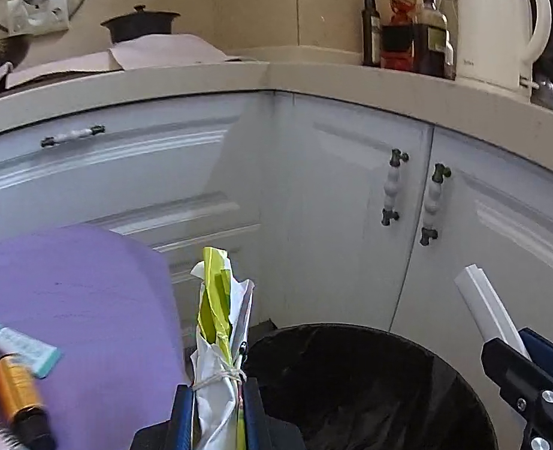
Input: Not the pixel distance, the real one: how far is the point at (493, 122) from the point at (469, 272)? Tell me briefly.
Output: 28.3 cm or so.
Input: Let me know how far beyond the point at (469, 272) the point at (22, 331) sits along the viewing direction. Tell me briefly.
Output: By about 4.9 cm.
Input: How far from the camera would you say the point at (363, 377) is? Tell me briefly.
Output: Somewhere near 34.0 cm.
Input: Distance from the point at (521, 336) to the point at (105, 314)? Tell me briefly.
Output: Roughly 25.8 cm in a straight line.
Input: What depth does the camera see the point at (521, 336) at? Tell me briefly.
Output: Maybe 13.8 cm.
Input: Camera-to-point at (493, 122) range? Tell me briefly.
Output: About 35.3 cm from the camera.
Input: How much is the distance from the point at (22, 331) to the point at (335, 168)? Tell me briefly.
Output: 55.9 cm
Input: Less than 40 cm from the camera: is that where the point at (335, 168) is?
Output: No.
